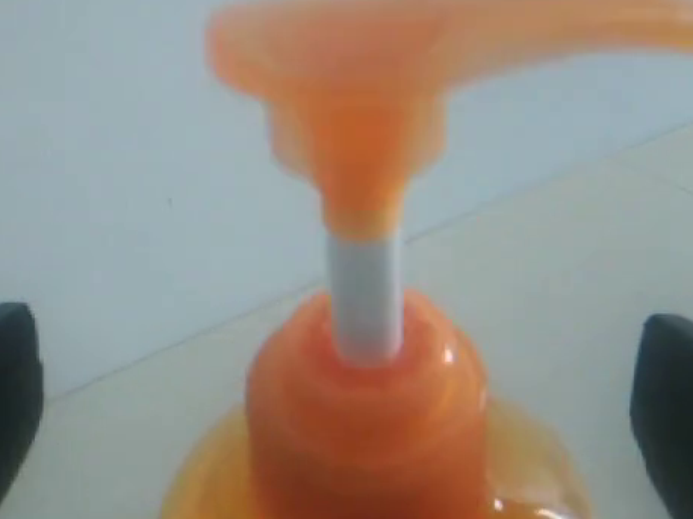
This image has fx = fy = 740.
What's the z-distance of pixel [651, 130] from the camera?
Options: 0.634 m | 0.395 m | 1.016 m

0.634 m

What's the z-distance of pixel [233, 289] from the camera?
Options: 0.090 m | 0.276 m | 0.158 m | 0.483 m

0.483 m

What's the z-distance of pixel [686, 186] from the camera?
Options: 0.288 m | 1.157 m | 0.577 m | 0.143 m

0.577 m

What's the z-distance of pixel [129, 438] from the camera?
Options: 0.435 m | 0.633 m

0.435 m

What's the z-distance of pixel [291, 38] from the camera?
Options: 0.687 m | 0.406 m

0.406 m

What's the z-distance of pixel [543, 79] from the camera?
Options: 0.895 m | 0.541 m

0.541 m

